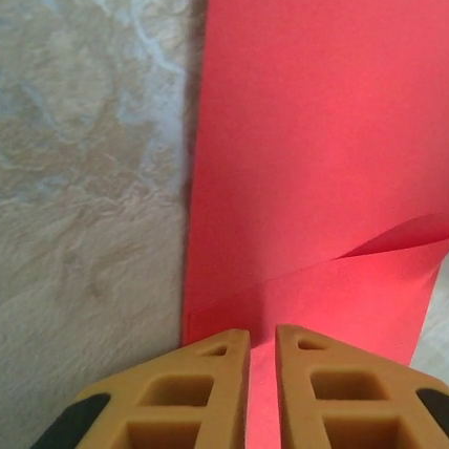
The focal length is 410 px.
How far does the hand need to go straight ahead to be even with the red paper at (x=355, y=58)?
Approximately 1.6 cm
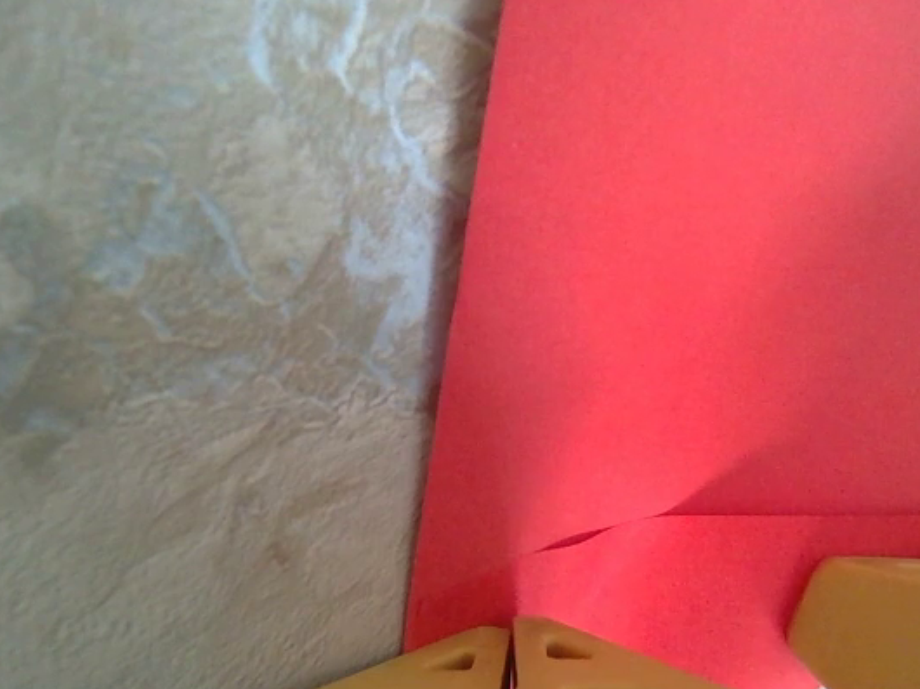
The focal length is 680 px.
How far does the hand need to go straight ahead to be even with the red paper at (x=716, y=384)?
Approximately 1.6 cm
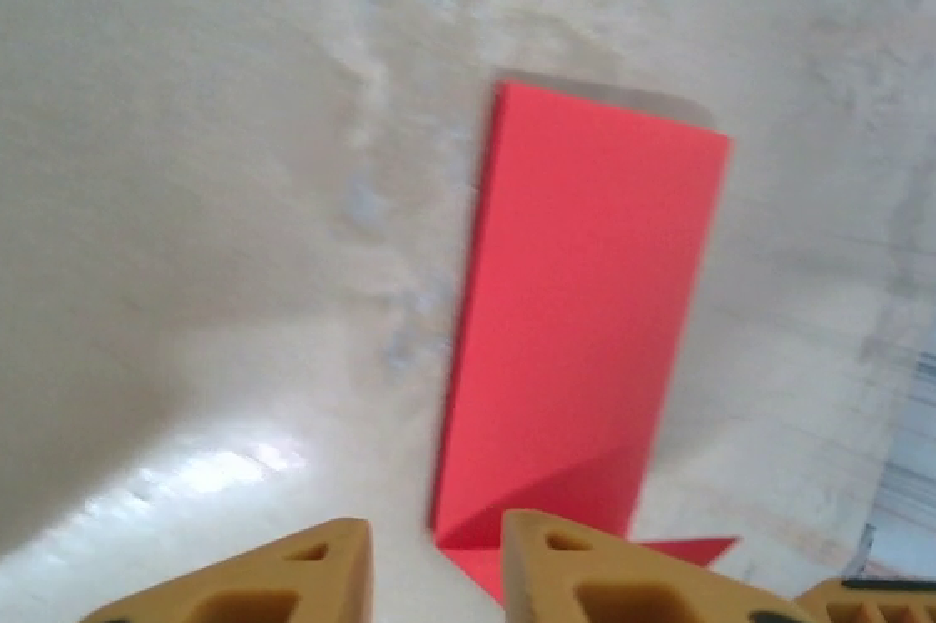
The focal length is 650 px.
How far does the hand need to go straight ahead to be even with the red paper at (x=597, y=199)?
Approximately 8.2 cm
